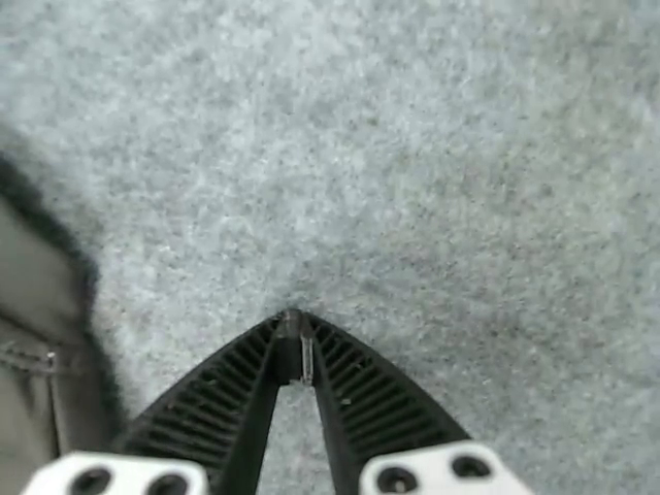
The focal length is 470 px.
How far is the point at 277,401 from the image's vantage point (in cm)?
12.3

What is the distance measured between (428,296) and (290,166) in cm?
4.7

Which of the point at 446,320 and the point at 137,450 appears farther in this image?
the point at 446,320

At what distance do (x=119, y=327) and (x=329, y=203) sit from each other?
0.06m

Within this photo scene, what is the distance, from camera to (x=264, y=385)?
101mm

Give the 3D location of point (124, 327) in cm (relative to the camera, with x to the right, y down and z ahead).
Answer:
(-4.8, 2.1, 11.7)

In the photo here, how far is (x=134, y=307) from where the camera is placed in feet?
0.38

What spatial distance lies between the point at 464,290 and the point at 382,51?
0.06 metres

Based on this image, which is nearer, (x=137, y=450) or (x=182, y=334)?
(x=137, y=450)

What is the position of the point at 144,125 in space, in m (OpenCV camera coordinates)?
(-0.039, -0.027, 0.107)

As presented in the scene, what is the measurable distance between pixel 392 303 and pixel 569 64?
6.8cm

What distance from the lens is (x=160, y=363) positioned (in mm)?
120

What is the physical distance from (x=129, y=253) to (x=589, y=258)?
0.368ft

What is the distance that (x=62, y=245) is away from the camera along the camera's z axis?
0.11 meters

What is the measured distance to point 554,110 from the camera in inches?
4.26

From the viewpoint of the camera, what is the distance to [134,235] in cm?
11.2

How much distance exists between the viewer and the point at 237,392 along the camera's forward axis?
0.10 metres

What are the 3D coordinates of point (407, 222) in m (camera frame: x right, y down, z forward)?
(0.021, -0.005, 0.113)

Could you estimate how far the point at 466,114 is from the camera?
0.11 metres
